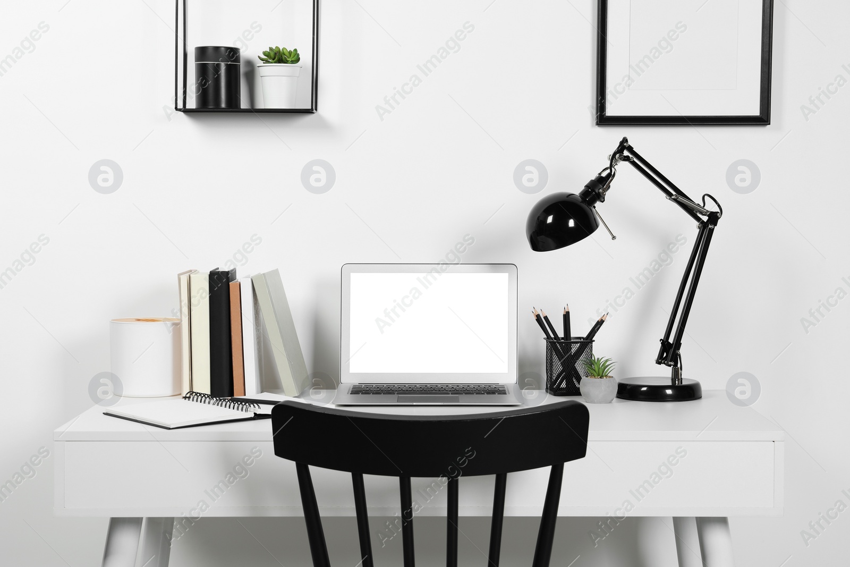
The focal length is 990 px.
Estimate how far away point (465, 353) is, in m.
1.850
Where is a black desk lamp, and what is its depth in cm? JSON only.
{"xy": [584, 219], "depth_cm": 174.1}
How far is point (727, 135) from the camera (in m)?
1.941
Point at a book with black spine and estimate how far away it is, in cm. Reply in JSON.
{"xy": [221, 332], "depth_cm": 178.7}
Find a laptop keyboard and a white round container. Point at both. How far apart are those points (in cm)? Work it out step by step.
Laptop keyboard: pixel (429, 389), depth ~ 180.2 cm
White round container: pixel (145, 356), depth ~ 178.8 cm
Offset across the image ~ 51.7 cm
Depth offset = 180.2 - 178.8 = 1.4 cm
Distance = sqrt(offset across the image**2 + depth offset**2) = sqrt(51.7**2 + 1.4**2) = 51.7 cm
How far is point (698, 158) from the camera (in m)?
1.944
